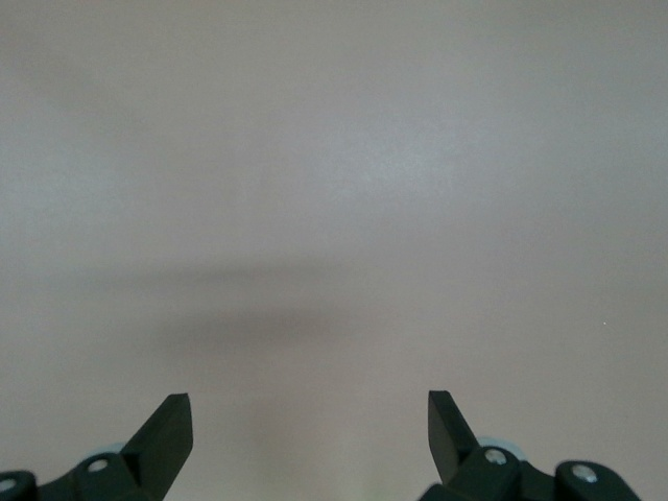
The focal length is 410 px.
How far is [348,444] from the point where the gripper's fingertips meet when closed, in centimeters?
56.3

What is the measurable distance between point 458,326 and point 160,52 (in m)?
0.614

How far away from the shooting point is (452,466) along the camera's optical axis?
0.120 m

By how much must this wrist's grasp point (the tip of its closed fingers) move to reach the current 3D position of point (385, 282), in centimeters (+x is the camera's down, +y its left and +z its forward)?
(-1.3, -8.7, 46.6)

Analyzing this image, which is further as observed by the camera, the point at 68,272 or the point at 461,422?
the point at 68,272

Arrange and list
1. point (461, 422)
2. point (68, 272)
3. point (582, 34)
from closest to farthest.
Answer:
point (461, 422) → point (582, 34) → point (68, 272)

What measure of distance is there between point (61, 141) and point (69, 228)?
13.2 centimetres

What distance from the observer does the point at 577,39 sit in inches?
22.78

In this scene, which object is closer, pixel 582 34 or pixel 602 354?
pixel 582 34

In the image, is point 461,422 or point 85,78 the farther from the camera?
point 85,78

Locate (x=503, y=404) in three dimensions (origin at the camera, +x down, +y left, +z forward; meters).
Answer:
(0.247, -0.270, 0.650)

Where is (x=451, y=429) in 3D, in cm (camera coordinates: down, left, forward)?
(5.3, -3.4, 12.0)

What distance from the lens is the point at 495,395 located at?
2.127 feet

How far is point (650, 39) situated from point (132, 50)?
755mm

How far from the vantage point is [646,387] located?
25.33 inches

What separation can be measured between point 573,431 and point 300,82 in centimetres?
70.2

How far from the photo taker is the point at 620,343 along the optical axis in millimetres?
635

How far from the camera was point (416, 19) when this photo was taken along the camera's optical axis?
0.578m

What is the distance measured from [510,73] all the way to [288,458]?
69.6cm

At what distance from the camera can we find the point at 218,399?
0.657 meters

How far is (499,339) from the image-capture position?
637mm

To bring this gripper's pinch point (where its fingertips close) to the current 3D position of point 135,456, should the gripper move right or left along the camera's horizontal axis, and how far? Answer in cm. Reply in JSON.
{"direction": "left", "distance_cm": 4.7}

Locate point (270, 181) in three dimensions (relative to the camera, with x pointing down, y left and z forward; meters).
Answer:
(-0.108, 0.100, 0.614)

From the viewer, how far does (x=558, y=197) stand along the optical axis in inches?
23.94

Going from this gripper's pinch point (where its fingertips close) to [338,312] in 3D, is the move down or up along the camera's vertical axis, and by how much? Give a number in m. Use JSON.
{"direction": "down", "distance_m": 0.035}

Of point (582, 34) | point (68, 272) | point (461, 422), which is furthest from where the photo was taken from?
point (68, 272)

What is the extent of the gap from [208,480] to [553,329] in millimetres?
620
